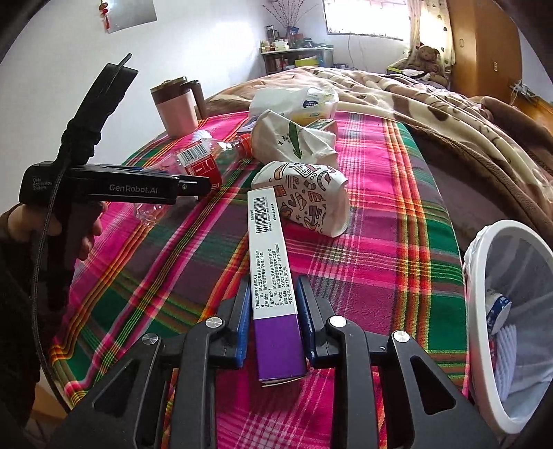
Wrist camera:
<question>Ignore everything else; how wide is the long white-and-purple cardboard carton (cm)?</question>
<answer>approx. 2.1 centimetres</answer>
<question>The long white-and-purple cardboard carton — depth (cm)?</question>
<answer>approx. 10.8 centimetres</answer>
